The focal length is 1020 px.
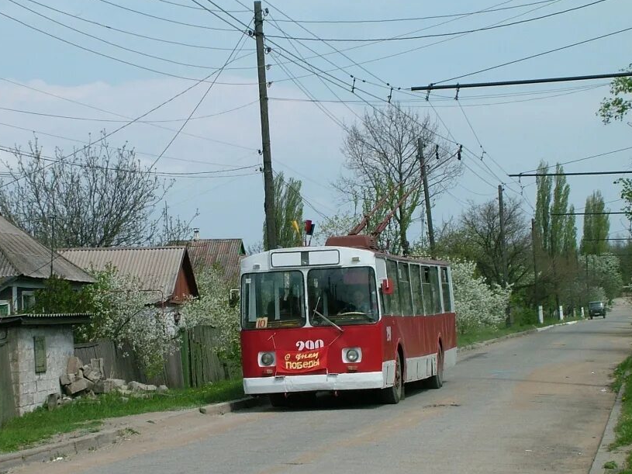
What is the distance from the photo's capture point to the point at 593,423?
16387 millimetres

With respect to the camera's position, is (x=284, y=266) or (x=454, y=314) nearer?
(x=284, y=266)

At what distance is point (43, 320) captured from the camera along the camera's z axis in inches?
871

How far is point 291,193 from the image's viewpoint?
78332 millimetres

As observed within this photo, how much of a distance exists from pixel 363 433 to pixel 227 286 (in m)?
39.4

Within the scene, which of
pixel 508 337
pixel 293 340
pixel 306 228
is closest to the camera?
pixel 293 340

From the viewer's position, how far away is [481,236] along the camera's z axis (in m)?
78.5

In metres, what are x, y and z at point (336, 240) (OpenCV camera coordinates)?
(0.42, 0.08, 21.52)

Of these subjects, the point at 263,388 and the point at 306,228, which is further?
the point at 306,228

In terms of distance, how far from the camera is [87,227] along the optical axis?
172ft

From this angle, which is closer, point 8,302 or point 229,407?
point 229,407

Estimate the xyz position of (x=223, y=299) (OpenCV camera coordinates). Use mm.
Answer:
(-3028, 2061, 33377)

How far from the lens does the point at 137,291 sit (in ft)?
93.3

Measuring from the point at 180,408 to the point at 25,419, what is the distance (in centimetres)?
307

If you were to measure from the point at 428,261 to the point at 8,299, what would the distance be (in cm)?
1328

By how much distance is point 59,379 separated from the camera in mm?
23448

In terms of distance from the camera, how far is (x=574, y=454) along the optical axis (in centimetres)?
1303

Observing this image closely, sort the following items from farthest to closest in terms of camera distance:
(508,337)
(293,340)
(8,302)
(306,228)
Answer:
(508,337), (8,302), (306,228), (293,340)

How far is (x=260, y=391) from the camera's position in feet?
62.7

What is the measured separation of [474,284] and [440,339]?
1360 inches

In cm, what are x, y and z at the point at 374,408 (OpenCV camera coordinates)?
(113, 328, 1953)

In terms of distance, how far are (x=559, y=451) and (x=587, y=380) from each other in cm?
1252

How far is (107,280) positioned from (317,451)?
16618mm
